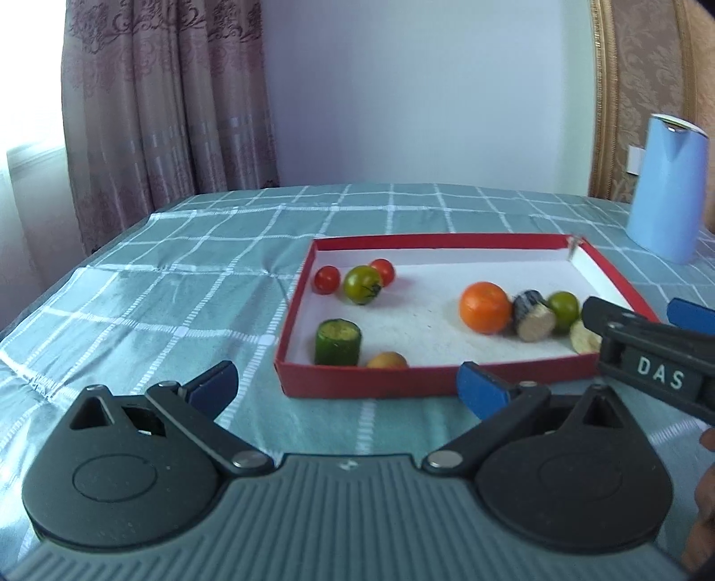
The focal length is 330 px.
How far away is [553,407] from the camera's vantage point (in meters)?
0.08

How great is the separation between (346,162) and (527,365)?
46.35 inches

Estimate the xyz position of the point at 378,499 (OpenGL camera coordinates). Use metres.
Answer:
(0.005, -0.038, -0.050)

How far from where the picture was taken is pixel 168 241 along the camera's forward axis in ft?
1.53

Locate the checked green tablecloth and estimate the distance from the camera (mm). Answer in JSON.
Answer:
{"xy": [179, 286], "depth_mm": 348}

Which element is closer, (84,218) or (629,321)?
(629,321)

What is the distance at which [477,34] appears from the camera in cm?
80.9

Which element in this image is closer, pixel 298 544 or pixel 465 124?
pixel 298 544

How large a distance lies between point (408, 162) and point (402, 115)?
17.6 centimetres

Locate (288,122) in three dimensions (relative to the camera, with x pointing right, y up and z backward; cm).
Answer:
(-24.4, 65.2, -122.6)

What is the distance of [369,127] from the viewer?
3.709 feet

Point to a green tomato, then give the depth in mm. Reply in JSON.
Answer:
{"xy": [363, 285], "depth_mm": 284}

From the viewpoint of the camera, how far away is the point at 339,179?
128.0 centimetres

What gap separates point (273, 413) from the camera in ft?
0.67

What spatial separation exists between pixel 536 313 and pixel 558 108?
3.304ft

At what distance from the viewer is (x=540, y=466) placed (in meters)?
0.05

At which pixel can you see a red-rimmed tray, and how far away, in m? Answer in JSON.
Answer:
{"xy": [367, 382], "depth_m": 0.196}

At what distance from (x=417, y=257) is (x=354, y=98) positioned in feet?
3.23

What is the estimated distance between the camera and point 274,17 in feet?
3.26

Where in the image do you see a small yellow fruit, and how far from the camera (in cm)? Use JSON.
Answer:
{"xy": [387, 360], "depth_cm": 20.6}

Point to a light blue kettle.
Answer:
(668, 188)

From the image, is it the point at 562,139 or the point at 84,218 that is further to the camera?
the point at 562,139
